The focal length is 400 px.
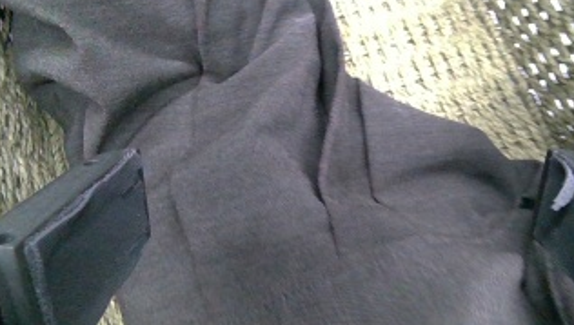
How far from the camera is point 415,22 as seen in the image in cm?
22.7

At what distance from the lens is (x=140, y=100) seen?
0.168 meters

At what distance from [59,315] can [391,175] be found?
132 mm

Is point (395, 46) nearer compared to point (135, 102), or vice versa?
point (135, 102)

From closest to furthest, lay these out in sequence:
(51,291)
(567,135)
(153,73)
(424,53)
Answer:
1. (51,291)
2. (153,73)
3. (567,135)
4. (424,53)

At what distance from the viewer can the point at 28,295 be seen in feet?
0.196

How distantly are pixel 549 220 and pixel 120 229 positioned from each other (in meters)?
0.092

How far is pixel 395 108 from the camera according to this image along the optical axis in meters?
0.180

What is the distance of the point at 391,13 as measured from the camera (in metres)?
0.229

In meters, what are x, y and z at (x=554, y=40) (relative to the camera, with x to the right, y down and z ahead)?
(0.131, -0.060, 0.183)

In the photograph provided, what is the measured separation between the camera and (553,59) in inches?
7.38

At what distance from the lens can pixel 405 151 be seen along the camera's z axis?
0.550 ft

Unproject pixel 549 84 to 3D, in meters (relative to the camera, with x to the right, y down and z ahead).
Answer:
(0.136, -0.041, 0.194)

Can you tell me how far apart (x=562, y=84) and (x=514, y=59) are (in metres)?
0.035

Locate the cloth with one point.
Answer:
(289,189)

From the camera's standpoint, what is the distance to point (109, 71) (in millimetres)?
159

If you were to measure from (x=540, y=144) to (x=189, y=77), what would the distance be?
0.186 m

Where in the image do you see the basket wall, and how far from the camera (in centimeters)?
[471, 37], 22.3 centimeters

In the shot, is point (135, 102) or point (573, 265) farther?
point (135, 102)
